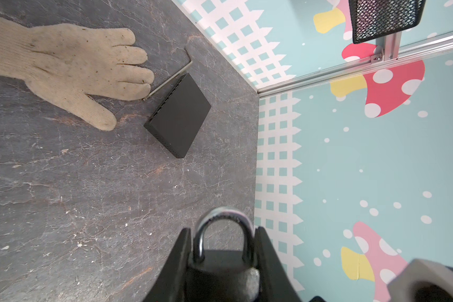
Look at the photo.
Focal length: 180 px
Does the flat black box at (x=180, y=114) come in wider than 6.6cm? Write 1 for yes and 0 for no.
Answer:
1
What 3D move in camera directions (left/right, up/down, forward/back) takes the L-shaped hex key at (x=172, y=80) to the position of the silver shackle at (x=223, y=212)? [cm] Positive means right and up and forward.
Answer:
[+11.1, -15.8, -32.3]
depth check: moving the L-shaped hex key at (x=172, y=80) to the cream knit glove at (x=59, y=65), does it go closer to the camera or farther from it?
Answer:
closer
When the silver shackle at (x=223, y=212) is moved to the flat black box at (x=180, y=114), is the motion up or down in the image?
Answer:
up
